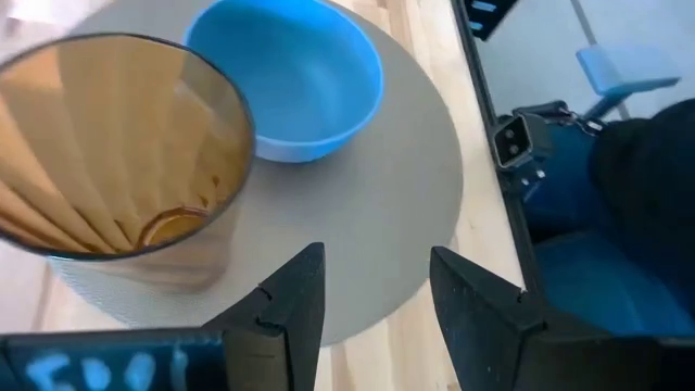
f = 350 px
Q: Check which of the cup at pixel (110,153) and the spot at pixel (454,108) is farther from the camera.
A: spot at pixel (454,108)
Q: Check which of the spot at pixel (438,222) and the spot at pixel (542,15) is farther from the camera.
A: spot at pixel (542,15)
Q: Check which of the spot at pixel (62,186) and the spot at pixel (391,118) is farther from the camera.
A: spot at pixel (391,118)
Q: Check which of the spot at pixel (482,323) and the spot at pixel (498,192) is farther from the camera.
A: spot at pixel (498,192)
